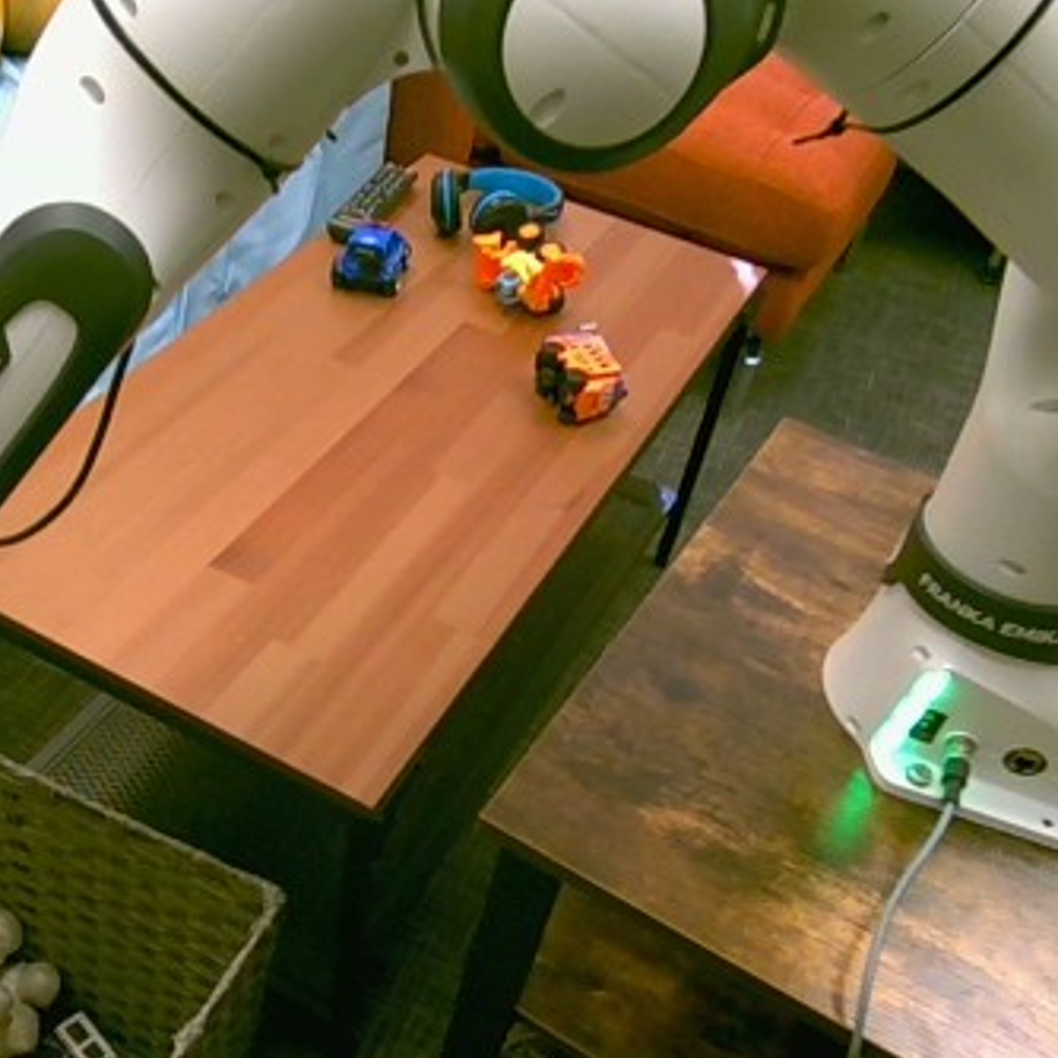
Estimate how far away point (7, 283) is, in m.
0.472
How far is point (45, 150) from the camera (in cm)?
47.5
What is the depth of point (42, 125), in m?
0.477
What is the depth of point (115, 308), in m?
0.486
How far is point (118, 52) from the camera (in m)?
0.466
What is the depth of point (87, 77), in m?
0.471
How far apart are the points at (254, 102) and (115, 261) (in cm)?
8.0
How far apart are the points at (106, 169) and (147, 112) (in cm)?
2.6
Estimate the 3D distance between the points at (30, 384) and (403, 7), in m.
0.206
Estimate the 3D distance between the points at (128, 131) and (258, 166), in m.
0.054
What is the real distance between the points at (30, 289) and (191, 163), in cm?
8.0
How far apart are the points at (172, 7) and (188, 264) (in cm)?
9.5
